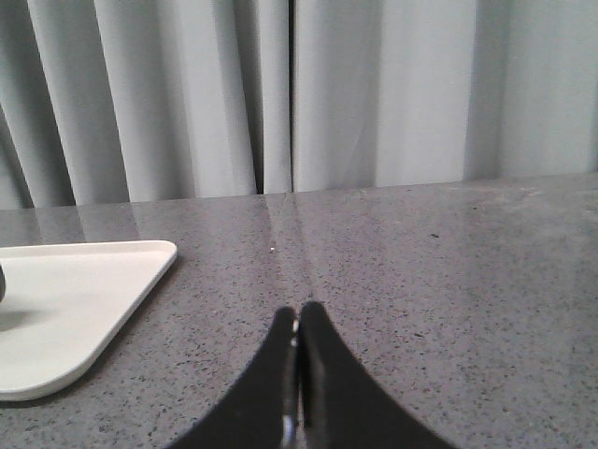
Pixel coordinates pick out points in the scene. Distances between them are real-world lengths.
The direct distance between the point at [222, 364] and the point at [15, 155] works out to 566 millimeters.
The direct distance between the point at [75, 340] and the point at [579, 16] works out to 663 millimeters.
The direct distance between the point at [396, 370] and the point at [467, 235] works out to 226 millimeters.
The depth at the point at [351, 313] is 332 millimeters.
